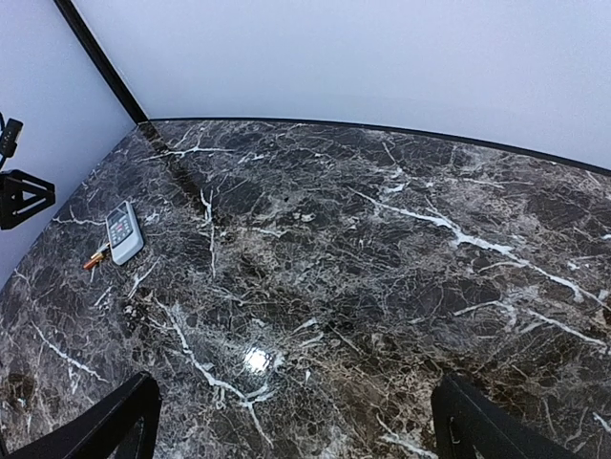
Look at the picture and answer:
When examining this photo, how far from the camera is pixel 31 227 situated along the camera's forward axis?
622 mm

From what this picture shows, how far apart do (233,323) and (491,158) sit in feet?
1.137

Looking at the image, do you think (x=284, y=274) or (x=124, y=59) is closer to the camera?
(x=284, y=274)

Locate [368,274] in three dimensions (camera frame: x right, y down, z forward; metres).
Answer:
(0.068, 0.042, 0.303)

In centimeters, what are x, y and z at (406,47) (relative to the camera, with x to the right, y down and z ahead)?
(13.4, -22.4, 34.3)

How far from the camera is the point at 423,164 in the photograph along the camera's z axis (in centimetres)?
36.5

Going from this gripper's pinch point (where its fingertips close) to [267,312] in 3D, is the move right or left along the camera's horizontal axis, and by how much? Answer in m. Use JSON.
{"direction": "left", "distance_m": 0.029}

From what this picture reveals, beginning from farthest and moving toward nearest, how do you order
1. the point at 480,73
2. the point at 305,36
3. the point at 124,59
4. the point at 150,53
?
the point at 124,59 > the point at 150,53 > the point at 305,36 > the point at 480,73

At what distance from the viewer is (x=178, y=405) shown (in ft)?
0.905

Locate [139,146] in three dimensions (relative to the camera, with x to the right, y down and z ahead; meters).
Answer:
(-0.362, -0.193, 0.682)

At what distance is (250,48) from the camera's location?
18.43 inches

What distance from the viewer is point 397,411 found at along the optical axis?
21.9 cm

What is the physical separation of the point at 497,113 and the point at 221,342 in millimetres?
418

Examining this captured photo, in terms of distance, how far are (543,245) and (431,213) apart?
0.123 m

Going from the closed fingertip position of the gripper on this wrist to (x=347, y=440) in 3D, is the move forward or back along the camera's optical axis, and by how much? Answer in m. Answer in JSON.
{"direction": "forward", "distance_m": 0.123}

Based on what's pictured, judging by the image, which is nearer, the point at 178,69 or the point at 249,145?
the point at 249,145

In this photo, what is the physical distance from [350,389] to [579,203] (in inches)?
11.99

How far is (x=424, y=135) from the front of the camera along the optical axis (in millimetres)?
397

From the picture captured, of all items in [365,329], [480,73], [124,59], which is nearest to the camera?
[365,329]

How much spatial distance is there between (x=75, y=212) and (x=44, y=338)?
1.012 ft

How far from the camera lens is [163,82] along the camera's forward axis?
0.660 metres

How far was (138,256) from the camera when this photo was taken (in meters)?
0.433

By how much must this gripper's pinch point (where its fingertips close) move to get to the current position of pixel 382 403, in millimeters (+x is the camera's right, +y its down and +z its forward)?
(67, 83, 134)

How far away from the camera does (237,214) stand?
0.416m

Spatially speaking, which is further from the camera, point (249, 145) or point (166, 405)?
point (249, 145)

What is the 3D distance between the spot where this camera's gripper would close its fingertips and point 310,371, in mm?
183

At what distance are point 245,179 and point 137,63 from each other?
0.481 meters
